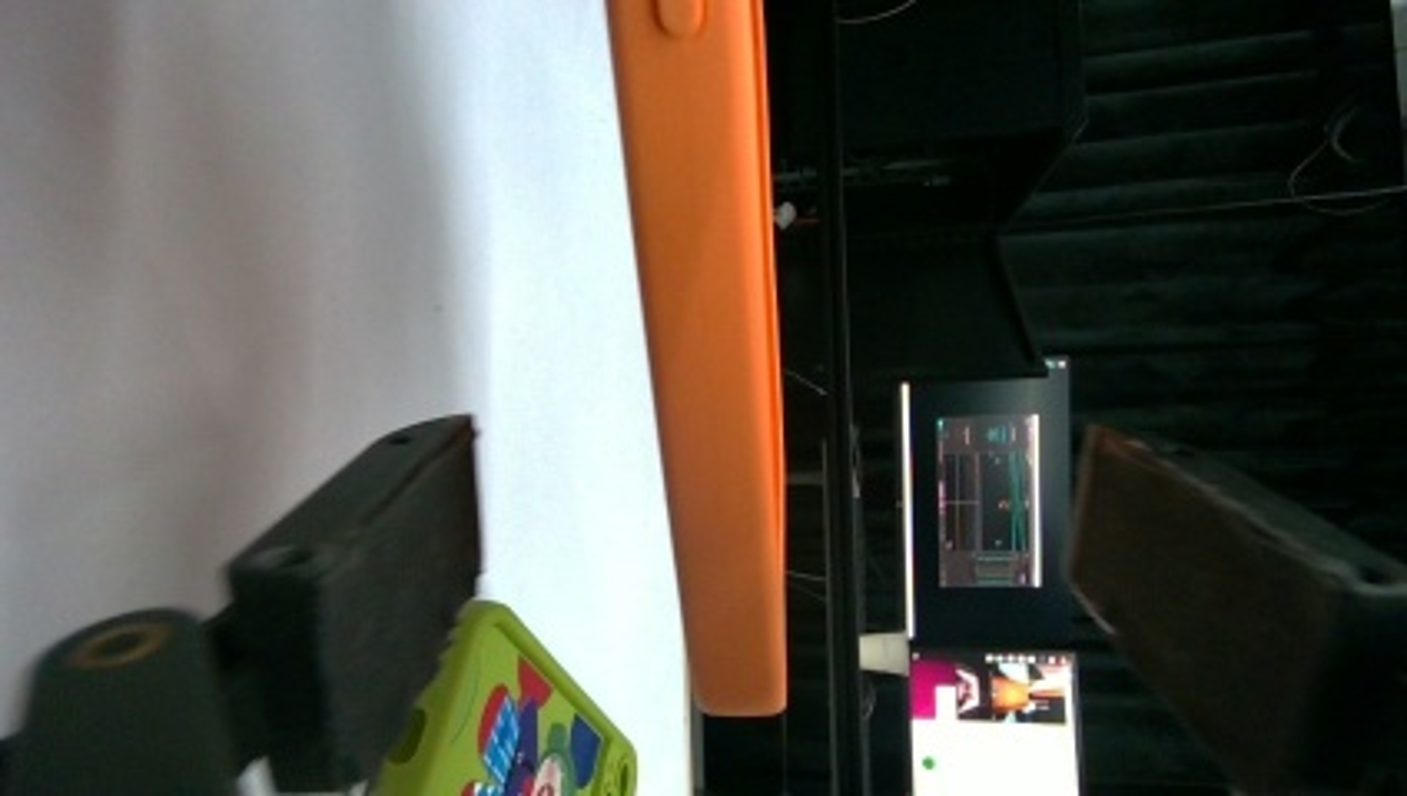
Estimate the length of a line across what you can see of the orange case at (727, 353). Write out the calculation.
True size ≈ 1.2 cm
Opposite edges: (653, 361), (775, 349)
Size in pixels = √((775 - 653)² + (361 - 349)²) = 123 px
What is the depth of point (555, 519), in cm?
24.9
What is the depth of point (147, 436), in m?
0.108
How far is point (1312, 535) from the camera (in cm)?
6.4
